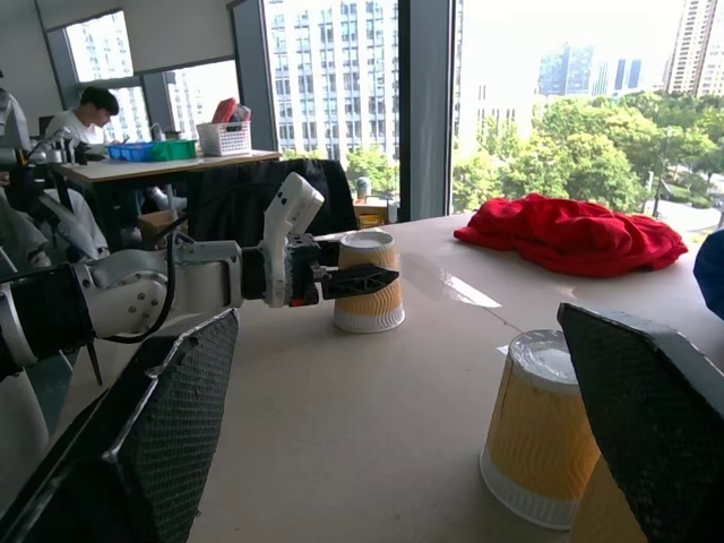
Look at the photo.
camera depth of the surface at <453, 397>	34.0 centimetres
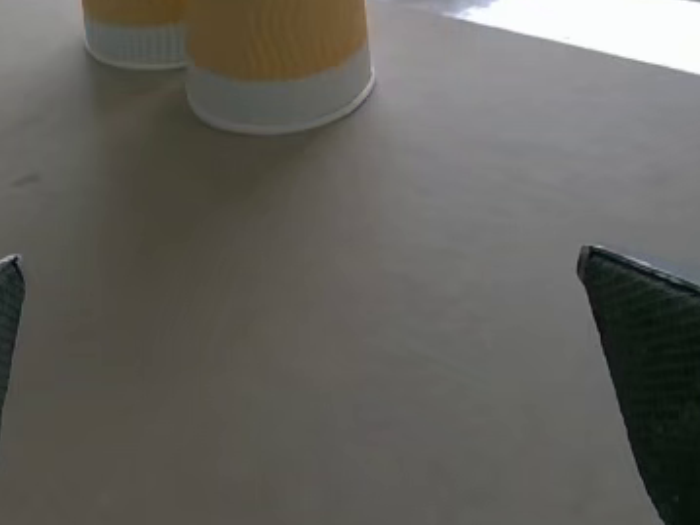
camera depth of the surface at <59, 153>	25.5 centimetres
